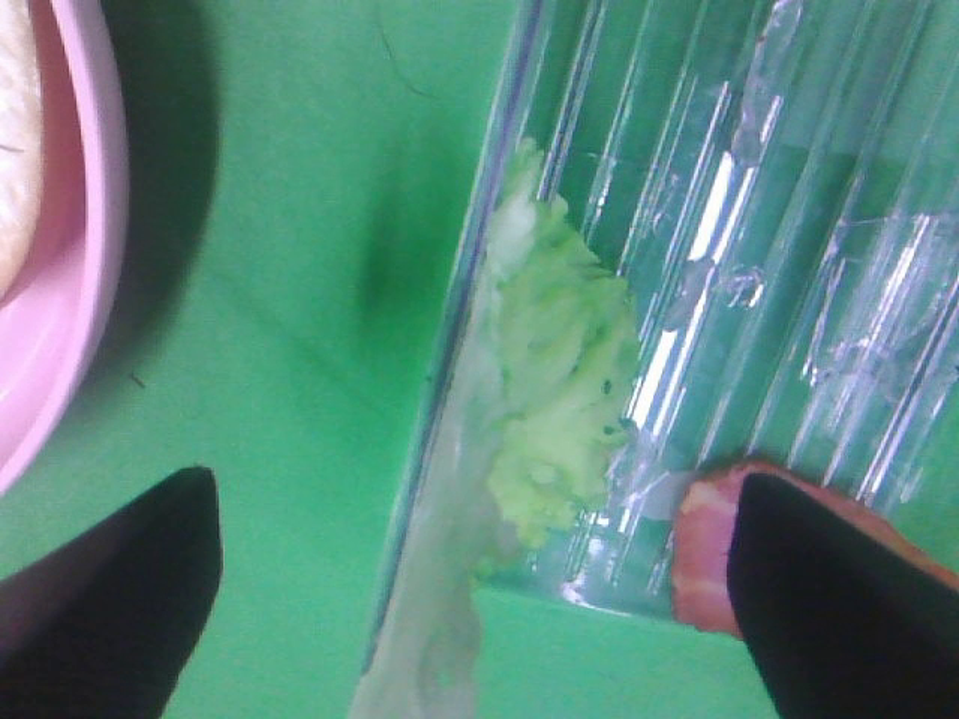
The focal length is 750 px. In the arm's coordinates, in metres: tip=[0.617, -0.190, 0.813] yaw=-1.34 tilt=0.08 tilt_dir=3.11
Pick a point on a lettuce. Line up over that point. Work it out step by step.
Lettuce: pixel (555, 390)
Where the gripper would land: (480, 343)
Offset right in the image ≈ 0.017 m
Offset up in the image ≈ -0.005 m
Image right, in the arm's axes = (cos(yaw), sin(yaw)) = (cos(-1.34), sin(-1.34)) = (0.229, -0.973)
Image up, in the arm's axes = (-sin(yaw), cos(yaw)) = (0.973, 0.229)
Move = offset right · image right + offset up · image up = 0.017 · (0.229, -0.973) + (-0.005) · (0.973, 0.229) = (-0.001, -0.018) m
Goal = tip + move = (0.617, -0.190) + (-0.001, -0.018) = (0.616, -0.208) m
Distance to move = √((-0.001)² + (-0.018)²) = 0.018 m
Lined up already (within 0.02 m)? 0.018 < 0.02, so yes
